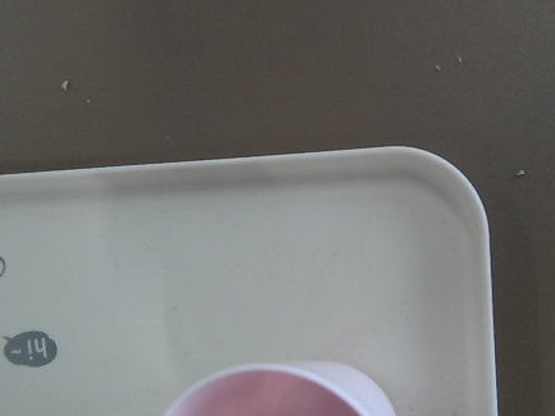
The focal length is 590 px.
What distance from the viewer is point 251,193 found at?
0.25 metres

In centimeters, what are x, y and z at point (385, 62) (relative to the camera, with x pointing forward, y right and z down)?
(24.4, 4.4, -6.0)

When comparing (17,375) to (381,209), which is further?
(17,375)

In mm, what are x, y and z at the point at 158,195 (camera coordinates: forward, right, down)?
(267, -53, -6)

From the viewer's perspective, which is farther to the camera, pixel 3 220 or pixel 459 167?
pixel 3 220

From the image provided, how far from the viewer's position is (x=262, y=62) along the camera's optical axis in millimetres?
260

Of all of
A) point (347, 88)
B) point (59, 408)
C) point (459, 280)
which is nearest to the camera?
point (459, 280)

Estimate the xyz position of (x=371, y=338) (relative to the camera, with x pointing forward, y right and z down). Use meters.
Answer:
(0.234, 0.037, 0.052)

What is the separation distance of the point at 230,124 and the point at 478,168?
0.11m

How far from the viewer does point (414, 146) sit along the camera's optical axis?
237 millimetres

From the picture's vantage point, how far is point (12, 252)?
286 millimetres

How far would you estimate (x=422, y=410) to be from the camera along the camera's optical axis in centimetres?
22.6

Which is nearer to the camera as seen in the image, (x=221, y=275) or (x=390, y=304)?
(x=390, y=304)

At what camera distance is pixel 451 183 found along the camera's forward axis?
225 mm

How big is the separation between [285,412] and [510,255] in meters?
0.11

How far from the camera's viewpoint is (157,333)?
26.1cm

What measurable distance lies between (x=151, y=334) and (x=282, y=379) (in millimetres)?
63

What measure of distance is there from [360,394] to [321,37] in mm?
148

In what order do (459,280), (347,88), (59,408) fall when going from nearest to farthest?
(459,280), (347,88), (59,408)

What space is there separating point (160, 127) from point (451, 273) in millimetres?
142

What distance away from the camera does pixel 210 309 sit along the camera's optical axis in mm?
255

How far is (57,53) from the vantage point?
0.953ft

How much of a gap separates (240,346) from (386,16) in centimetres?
15.1
